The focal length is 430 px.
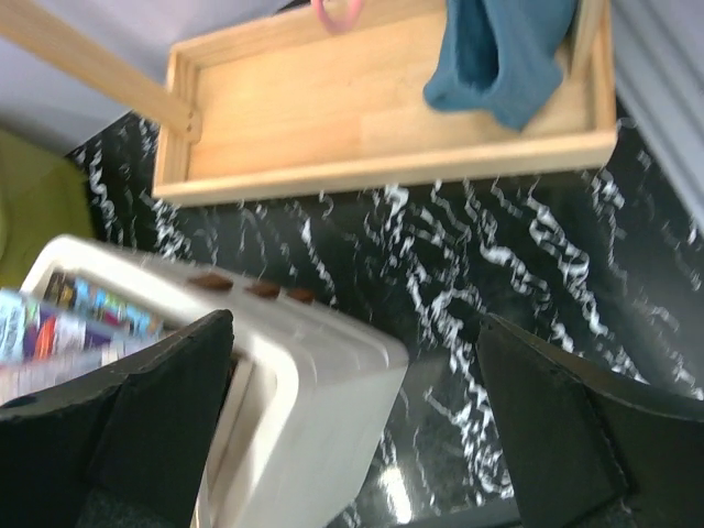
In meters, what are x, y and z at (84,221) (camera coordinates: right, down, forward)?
(-0.442, -0.077, 0.693)

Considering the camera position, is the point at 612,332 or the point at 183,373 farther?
the point at 612,332

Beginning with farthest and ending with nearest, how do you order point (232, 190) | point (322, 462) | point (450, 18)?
point (232, 190) → point (322, 462) → point (450, 18)

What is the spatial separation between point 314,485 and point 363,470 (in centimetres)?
14.6

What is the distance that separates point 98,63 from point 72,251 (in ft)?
0.904

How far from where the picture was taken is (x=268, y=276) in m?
0.577

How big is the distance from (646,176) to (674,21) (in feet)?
0.601

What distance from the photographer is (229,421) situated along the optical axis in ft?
0.879

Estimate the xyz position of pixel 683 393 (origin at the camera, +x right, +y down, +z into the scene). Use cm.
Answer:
(30.3, 11.5, 39.5)

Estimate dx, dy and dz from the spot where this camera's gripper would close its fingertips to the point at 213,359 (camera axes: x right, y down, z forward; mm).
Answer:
(-42, 9, -16)

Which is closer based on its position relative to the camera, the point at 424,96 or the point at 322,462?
the point at 322,462

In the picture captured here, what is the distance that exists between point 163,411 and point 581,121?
495 mm

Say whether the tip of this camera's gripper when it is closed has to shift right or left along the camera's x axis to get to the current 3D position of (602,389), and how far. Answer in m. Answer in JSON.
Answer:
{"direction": "right", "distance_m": 0.049}

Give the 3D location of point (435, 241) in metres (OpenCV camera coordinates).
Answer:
(0.091, -0.032, 0.501)

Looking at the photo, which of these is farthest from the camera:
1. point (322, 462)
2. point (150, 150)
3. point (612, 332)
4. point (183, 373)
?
point (150, 150)

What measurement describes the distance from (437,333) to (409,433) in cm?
11.6

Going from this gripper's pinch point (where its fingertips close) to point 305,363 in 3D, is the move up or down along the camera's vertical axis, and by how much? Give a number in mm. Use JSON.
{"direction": "down", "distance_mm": 41}

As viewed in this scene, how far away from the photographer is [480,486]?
446mm

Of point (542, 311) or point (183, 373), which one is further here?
point (542, 311)

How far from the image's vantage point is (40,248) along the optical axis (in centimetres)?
59.1

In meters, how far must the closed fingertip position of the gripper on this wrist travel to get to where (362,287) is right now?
0.377

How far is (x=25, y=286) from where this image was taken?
351 millimetres

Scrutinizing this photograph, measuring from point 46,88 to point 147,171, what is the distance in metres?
0.179

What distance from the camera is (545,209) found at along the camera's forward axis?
46.2 centimetres

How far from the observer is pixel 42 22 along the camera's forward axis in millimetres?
438

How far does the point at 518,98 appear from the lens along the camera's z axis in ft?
1.276

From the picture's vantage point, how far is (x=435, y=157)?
46.0 cm
